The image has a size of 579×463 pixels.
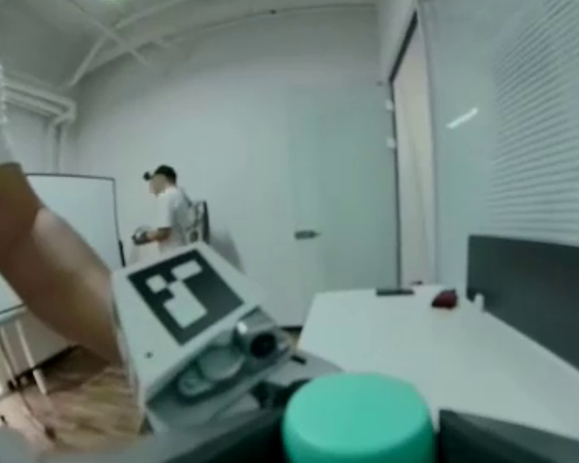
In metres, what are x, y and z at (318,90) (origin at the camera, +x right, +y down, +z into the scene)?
(0.215, -1.330, 2.288)

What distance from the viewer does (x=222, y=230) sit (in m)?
2.599

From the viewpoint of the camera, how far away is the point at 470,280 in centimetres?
71.2

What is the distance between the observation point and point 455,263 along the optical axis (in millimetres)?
894

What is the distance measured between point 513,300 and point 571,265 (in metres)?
0.224

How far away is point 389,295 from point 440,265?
1.120 feet

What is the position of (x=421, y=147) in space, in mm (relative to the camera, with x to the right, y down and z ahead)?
(955, -681, 1735)

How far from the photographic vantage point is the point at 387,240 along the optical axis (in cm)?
209.7

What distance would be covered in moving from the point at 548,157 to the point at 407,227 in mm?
1746

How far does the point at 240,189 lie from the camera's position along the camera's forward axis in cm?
253.1

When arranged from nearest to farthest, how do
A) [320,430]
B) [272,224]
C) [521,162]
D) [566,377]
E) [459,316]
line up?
[320,430], [566,377], [521,162], [459,316], [272,224]

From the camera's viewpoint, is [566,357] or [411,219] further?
[411,219]

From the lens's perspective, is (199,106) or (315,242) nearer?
(315,242)

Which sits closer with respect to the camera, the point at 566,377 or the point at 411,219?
the point at 566,377

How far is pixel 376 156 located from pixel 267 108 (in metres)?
1.147

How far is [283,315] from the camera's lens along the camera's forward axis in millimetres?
2454

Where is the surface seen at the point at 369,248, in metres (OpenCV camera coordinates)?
(0.710, 0.140, 2.150)

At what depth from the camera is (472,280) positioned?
699mm

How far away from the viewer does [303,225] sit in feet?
7.649

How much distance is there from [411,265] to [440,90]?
1.532 meters

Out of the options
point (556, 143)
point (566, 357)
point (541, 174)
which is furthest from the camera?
point (541, 174)

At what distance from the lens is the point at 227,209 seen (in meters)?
2.576

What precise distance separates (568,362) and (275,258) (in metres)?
2.306
